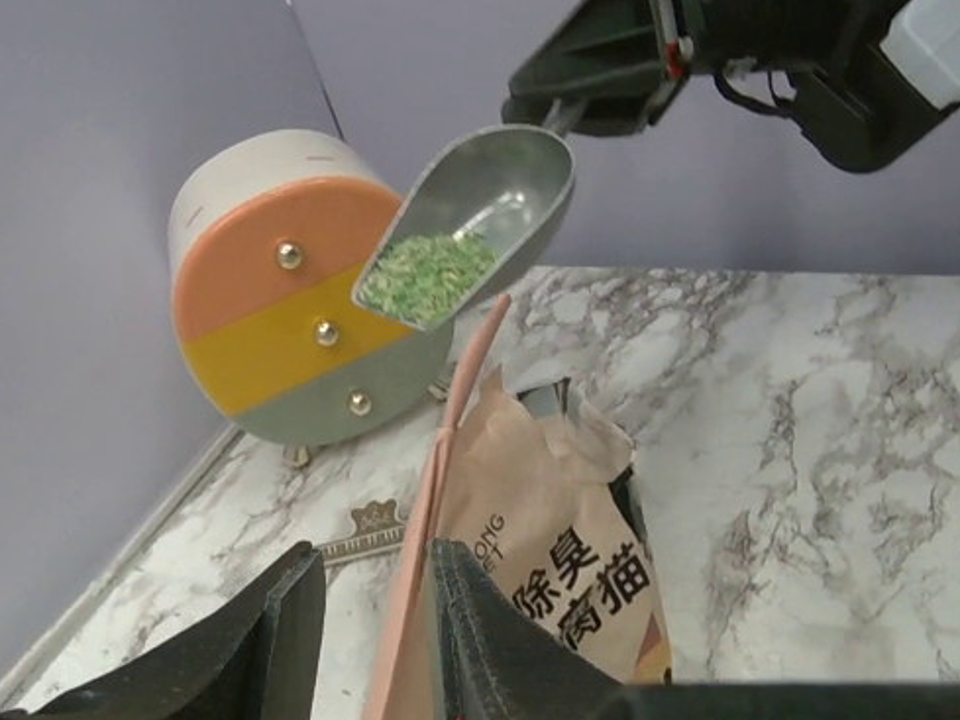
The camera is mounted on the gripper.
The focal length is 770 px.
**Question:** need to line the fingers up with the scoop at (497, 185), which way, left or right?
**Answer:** Hmm, right.

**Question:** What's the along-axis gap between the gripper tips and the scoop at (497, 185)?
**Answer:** The scoop at (497, 185) is 0.305 m ahead.

